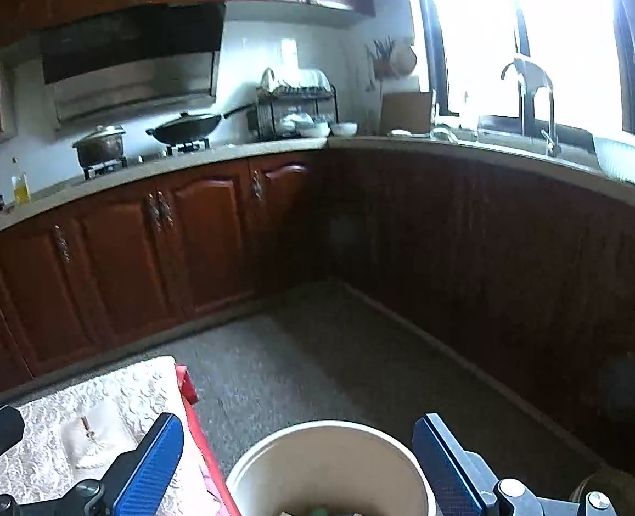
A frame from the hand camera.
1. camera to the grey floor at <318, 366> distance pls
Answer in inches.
Around 49.9 inches.
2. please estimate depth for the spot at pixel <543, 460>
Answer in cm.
It's about 74.1 centimetres away.
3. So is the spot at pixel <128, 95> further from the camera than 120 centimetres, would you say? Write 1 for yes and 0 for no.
1
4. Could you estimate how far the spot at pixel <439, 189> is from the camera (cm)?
111.7 centimetres.
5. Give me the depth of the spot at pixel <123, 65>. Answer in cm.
136.7 centimetres, roughly.
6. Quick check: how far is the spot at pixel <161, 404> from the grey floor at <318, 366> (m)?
0.948 metres or so.
